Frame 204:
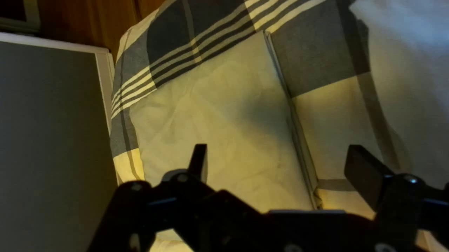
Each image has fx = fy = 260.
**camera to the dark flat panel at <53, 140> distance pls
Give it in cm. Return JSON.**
{"answer_cm": 127.1}

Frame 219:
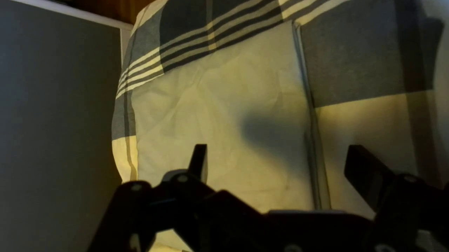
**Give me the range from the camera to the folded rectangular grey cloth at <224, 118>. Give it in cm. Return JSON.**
{"answer_cm": 22.1}

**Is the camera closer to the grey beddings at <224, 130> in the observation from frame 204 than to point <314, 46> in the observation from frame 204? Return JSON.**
{"answer": false}

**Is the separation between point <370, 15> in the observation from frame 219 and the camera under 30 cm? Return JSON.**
{"answer": true}

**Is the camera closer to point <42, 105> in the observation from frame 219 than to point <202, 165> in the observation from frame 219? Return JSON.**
{"answer": false}

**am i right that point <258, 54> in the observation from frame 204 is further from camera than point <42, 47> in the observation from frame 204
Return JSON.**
{"answer": false}

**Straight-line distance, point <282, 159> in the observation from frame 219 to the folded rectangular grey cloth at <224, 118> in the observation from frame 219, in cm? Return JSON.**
{"answer_cm": 6.4}

